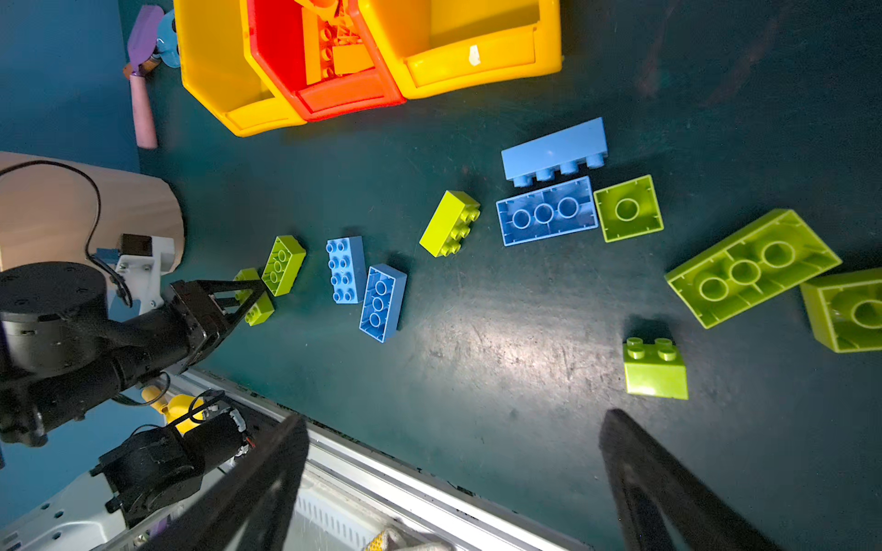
1. If the robot turns its camera a little to the left, does the hollow-up blue brick at pixel (574, 146) move toward the middle of the view? Format: JSON
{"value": "no"}
2. Scanning the photo bottom row first and moving up, which gets encountered earlier, the small green lego at pixel (653, 362) or the hollow-up blue brick at pixel (574, 146)? Format: JSON
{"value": "the small green lego"}
3. If the gripper moves right in the camera's view, relative to the small green lego at pixel (653, 362) is it heading toward it or away from it? Format: JSON
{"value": "toward it"}
4. Cropping slivers off the image's upper edge, which object is lost sooner, the hollow-up blue brick at pixel (574, 146) or the small green lego at pixel (653, 362)? Format: JSON
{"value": "the hollow-up blue brick"}
5. Which vertical edge of the frame is not the closest one to the small green lego at pixel (653, 362), left or right? Format: JSON
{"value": "left"}
